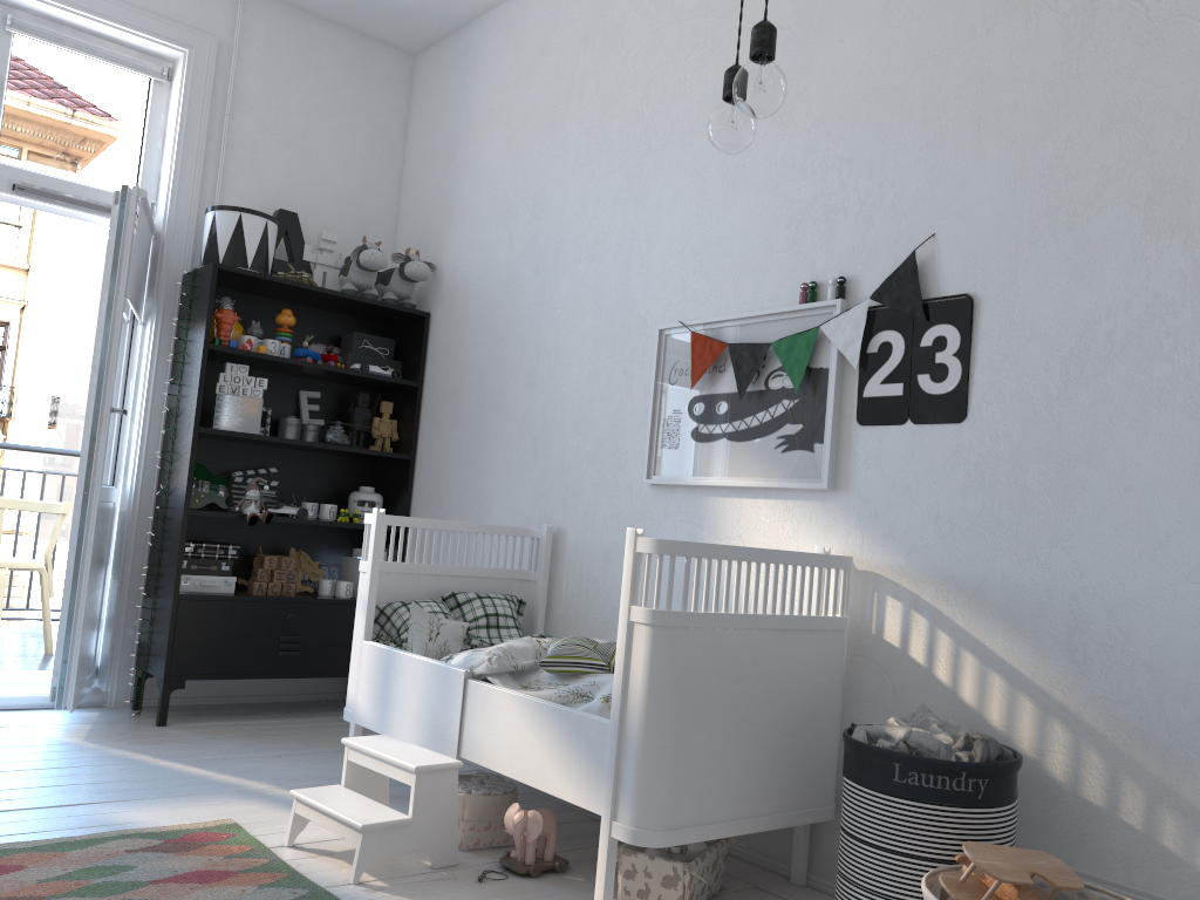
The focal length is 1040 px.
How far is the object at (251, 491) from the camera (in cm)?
415.8
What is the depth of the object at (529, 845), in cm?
247.6
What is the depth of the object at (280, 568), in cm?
419.6
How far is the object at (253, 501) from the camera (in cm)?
389.1
